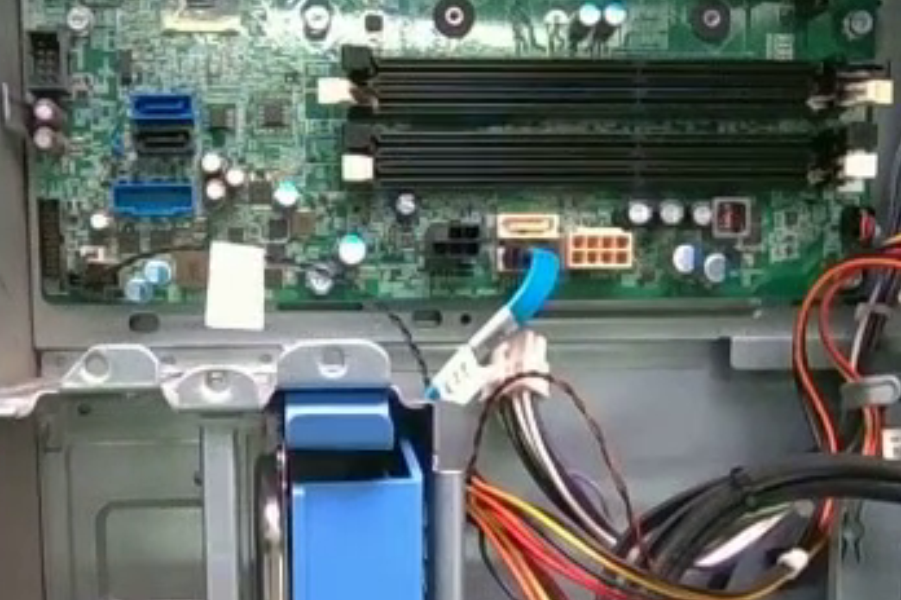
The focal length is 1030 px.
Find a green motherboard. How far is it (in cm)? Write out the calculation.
Location: (374, 47)
Edge pixels: (29, 60), (868, 60)
Span in pixels = 868 - 29 = 839 px
Actual span ≈ 24.3 cm
Distance from the camera = focal length · actual span / span in pixels = 1030 · 24.3 / 839 = 29.8 cm
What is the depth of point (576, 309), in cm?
31.0
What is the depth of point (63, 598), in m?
0.317
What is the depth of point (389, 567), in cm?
16.4
